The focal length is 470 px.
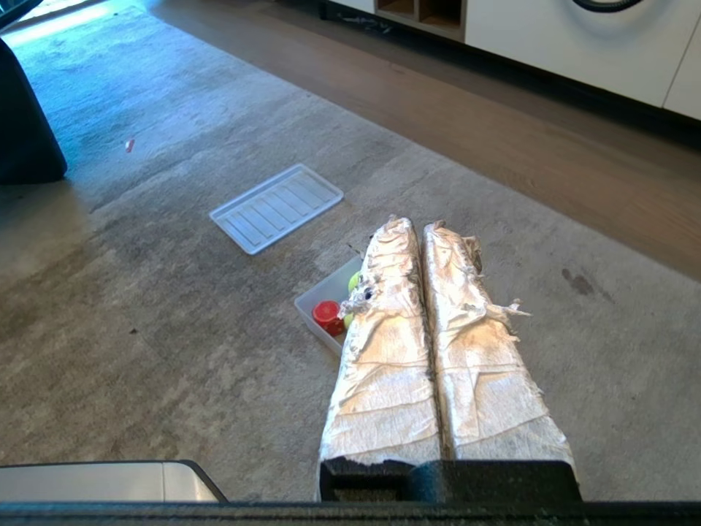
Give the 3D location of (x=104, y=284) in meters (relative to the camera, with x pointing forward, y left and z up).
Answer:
(1.018, 0.520, -0.046)

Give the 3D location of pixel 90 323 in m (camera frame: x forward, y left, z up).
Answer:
(0.952, 0.513, -0.120)

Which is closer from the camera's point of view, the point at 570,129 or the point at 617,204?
the point at 617,204

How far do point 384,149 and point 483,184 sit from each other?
29.0cm

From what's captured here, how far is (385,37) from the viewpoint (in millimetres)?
1742

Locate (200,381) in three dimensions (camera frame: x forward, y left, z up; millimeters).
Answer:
(838, 264, -209)

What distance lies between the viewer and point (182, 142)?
1.365m

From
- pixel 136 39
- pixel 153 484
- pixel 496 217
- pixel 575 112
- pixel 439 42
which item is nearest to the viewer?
pixel 153 484

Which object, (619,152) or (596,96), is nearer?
(619,152)

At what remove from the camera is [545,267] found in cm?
93.2

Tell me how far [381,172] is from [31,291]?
2.703ft

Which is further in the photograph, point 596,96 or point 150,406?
point 596,96

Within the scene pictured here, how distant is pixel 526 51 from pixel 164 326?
1.154 metres

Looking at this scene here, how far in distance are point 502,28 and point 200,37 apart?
1.206 meters

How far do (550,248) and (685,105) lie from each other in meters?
0.509

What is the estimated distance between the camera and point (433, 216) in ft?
3.401

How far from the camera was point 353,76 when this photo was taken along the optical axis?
1.559 meters

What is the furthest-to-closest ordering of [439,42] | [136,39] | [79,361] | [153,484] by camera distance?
[136,39] > [439,42] > [79,361] > [153,484]

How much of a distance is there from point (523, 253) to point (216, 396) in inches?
25.87

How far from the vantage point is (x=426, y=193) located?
1.116 metres

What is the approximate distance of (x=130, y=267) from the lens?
104.4 cm

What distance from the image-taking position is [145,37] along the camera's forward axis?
6.303 feet

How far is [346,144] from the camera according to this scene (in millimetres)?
1288
